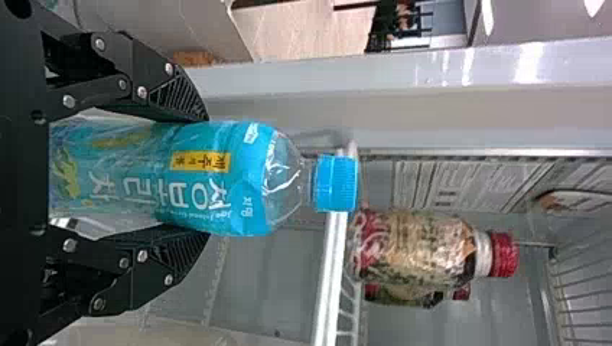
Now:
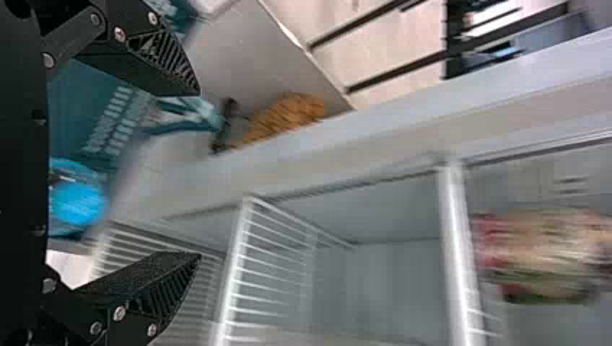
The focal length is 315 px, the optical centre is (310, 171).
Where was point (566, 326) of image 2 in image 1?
[409, 325]
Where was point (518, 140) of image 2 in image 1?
[416, 139]
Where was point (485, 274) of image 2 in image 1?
[356, 272]
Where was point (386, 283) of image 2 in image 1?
[257, 269]
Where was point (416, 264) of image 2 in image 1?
[291, 254]
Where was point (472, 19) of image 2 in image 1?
[392, 42]
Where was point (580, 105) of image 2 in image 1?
[479, 115]
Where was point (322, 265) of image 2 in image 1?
hidden
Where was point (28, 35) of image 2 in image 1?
on the gripper
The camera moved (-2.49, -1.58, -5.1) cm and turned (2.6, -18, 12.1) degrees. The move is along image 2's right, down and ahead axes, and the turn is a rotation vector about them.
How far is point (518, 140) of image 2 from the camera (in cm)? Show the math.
In image 1: (416, 139)
Lens distortion: small
With the camera's turn undone = (416, 139) rotated by (-2.6, 18, -12.1) degrees = (532, 112)
Parallax in y = 112 − 140 = -28 px
Pixels from centre = 112 − 171 = -59 px
Depth = (focal length × move down − pixels from centre × move ahead) / parallax = (315 × (-1.58) − (-59) × (-5.1)) / (-28) = (-497.7 − 300.9) / (-28) = -798.6 / (-28) = 28.5 cm
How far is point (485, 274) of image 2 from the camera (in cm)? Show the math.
In image 1: (356, 272)
Lens distortion: small
With the camera's turn undone = (356, 272) rotated by (-2.6, 18, -12.1) degrees = (493, 276)
Parallax in x = 493 − 485 = 8 px, too small to triangulate
Depth ≈ 27.9 cm
